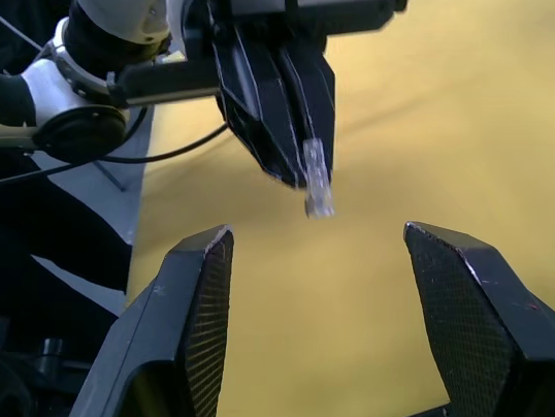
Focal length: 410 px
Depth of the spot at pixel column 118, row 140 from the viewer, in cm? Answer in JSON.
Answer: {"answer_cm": 33.7}
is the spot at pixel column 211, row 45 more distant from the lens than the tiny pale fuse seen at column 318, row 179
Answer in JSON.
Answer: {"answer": true}
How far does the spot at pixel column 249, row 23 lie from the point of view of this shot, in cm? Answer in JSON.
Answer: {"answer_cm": 14.6}
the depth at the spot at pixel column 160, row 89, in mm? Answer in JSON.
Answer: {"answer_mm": 157}
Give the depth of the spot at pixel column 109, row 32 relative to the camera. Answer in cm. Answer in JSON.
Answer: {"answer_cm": 24.7}
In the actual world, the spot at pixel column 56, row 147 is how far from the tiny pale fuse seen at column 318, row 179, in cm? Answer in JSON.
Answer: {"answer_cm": 28.2}
